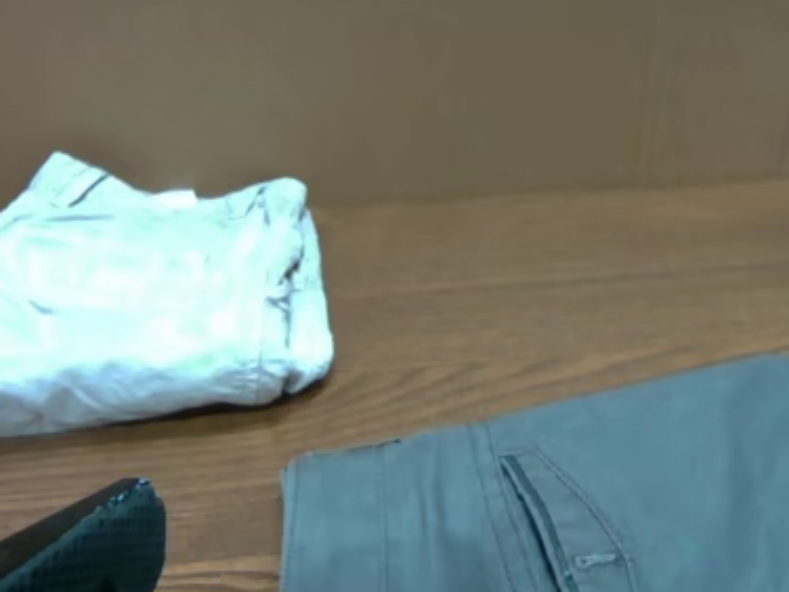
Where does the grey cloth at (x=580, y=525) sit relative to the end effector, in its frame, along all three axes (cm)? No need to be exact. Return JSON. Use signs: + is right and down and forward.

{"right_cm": 3, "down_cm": 13, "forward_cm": 12}

